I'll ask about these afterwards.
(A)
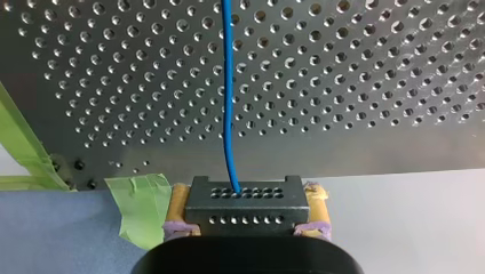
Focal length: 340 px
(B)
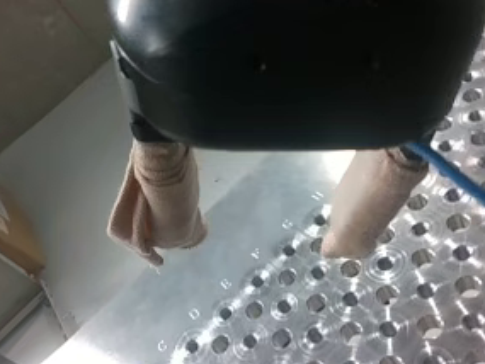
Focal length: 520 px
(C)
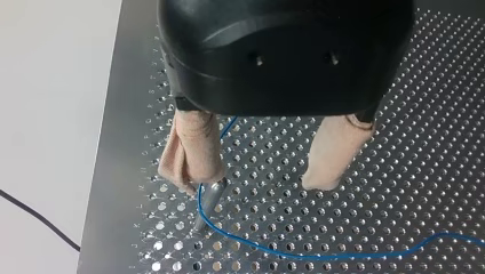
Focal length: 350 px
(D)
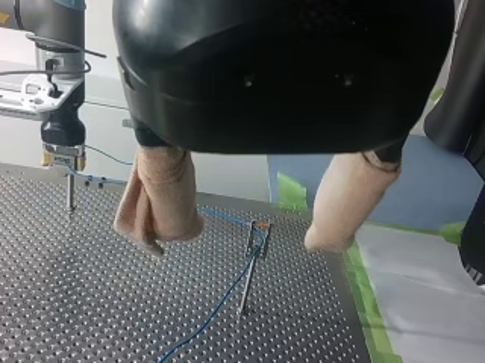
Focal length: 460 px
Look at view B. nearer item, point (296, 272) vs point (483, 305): point (483, 305)
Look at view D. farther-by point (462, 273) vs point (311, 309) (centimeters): 23.5
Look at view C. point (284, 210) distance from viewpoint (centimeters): 39.7
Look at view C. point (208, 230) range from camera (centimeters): 36.7
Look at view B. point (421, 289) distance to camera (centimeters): 19.0
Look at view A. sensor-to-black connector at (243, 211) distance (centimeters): 10.3
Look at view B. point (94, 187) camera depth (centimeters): 164.5
